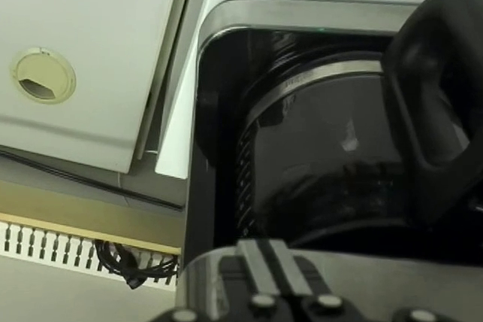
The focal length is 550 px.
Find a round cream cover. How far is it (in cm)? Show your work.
Pixel: (46, 69)
Endpoints: (21, 53), (67, 99)
Apparent size = √((67 - 21)² + (99 - 53)²) = 65 px
Physical size ≈ 7.0 cm
Distance = focal length × physical size / apparent size = 550 × 7.0 / 65 = 59.2 cm
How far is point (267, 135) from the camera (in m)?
0.35
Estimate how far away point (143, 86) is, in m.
0.62
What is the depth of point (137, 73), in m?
0.61
